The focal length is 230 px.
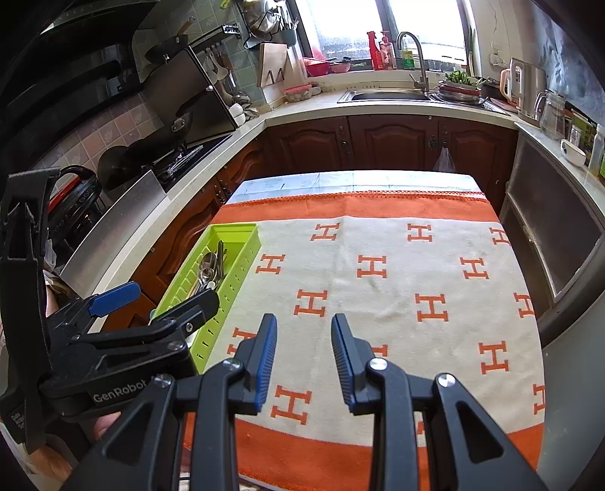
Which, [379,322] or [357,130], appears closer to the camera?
[379,322]

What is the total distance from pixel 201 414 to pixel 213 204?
0.692 m

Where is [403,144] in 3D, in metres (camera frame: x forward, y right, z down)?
(0.780, 0.399, -0.463)

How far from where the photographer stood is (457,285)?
287 millimetres

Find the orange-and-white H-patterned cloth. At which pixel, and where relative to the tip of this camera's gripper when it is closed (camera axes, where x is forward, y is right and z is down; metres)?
(397, 287), offset (0.185, 0.135, 0.003)

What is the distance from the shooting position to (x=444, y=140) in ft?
2.296

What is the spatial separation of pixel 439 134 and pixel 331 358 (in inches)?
35.19

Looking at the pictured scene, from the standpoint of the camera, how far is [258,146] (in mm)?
850

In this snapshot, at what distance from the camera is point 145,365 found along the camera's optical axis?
7.3cm

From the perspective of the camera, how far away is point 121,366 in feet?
0.222

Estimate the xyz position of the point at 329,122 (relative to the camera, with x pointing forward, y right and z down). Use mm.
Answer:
(799, 103, -548)

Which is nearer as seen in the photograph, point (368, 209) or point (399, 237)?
point (399, 237)

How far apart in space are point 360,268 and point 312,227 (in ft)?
0.455

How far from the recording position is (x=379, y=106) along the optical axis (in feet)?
2.270

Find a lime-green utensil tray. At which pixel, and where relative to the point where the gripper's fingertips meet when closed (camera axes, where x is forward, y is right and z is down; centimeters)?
(248, 247), offset (26.3, -9.6, -5.8)

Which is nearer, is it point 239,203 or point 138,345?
point 138,345

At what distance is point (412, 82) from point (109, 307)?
4.939 ft

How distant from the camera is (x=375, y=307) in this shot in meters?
0.303

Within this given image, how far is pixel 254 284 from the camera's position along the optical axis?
38.2 centimetres
